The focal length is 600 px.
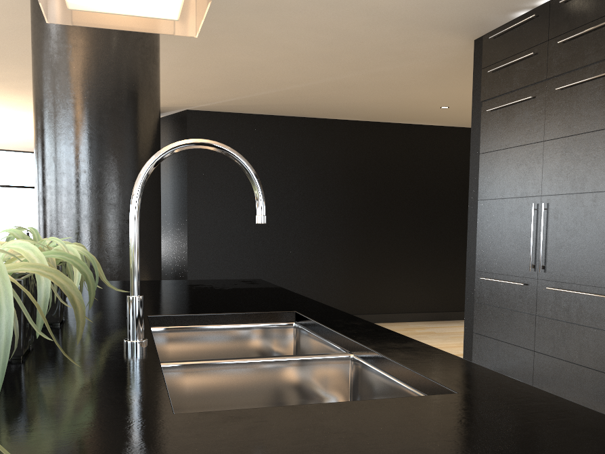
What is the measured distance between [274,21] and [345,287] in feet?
14.6

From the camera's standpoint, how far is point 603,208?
3.33 m

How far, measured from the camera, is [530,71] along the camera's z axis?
3.98 m

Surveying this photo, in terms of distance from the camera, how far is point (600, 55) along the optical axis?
134 inches

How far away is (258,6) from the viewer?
13.1 feet

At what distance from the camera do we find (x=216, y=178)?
24.8ft

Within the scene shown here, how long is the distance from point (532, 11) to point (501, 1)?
254 millimetres

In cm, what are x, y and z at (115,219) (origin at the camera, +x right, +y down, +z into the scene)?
(-112, -4, 357)

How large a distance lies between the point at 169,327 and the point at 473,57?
4285mm

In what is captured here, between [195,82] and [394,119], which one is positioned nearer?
[195,82]

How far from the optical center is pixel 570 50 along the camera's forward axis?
3643mm

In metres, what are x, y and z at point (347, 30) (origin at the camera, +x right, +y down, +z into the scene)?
(0.32, -1.42, 4.46)

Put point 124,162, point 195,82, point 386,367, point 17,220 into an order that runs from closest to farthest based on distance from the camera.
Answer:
point 386,367, point 124,162, point 195,82, point 17,220

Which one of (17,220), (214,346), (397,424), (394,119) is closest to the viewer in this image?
(397,424)

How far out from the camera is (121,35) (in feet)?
11.9

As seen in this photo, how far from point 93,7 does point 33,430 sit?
5.98ft

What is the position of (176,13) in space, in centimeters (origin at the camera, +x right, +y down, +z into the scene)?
(-45, -76, 221)

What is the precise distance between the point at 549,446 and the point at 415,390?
1.19ft

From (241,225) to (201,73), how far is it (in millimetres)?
2398

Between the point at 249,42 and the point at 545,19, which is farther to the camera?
the point at 249,42

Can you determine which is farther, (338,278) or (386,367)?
(338,278)

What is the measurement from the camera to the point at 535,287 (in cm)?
384

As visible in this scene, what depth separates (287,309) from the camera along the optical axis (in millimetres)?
1766
